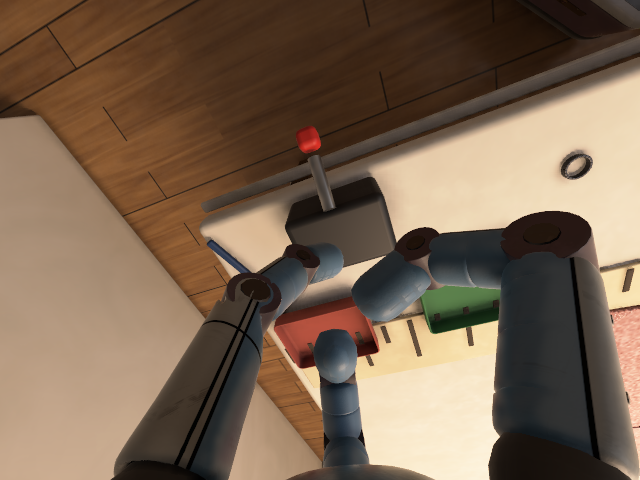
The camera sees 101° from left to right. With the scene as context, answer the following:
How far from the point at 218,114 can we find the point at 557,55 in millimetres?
1186

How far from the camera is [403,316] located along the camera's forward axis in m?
0.507

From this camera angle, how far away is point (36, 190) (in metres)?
0.933

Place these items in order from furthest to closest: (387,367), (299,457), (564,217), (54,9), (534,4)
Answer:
1. (299,457)
2. (54,9)
3. (534,4)
4. (387,367)
5. (564,217)

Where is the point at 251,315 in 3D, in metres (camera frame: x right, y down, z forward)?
(-0.019, 0.021, 0.073)

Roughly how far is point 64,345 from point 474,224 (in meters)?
1.240

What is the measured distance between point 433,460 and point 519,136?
3.029 ft

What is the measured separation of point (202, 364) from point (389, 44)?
1.093 meters

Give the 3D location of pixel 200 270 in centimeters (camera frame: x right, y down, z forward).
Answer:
(-62.1, 15.8, 137.4)

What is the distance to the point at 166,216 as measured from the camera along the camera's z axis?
122.4 centimetres

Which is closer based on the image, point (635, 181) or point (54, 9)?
point (635, 181)

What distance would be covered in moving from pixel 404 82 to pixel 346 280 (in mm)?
817

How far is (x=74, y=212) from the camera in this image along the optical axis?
3.383 feet

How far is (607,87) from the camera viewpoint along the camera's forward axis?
1.026ft

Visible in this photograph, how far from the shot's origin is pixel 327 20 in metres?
0.852

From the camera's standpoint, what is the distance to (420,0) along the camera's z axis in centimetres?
82.0

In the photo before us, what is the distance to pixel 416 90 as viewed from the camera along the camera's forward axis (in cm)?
94.1

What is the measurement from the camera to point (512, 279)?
6.3cm

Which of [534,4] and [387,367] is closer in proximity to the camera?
[387,367]

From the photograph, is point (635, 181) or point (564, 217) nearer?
point (564, 217)

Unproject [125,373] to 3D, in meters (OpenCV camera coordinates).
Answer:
(-0.759, 0.521, 1.033)

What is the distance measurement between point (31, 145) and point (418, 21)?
1412mm

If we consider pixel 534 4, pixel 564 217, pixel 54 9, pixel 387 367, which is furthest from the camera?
pixel 54 9
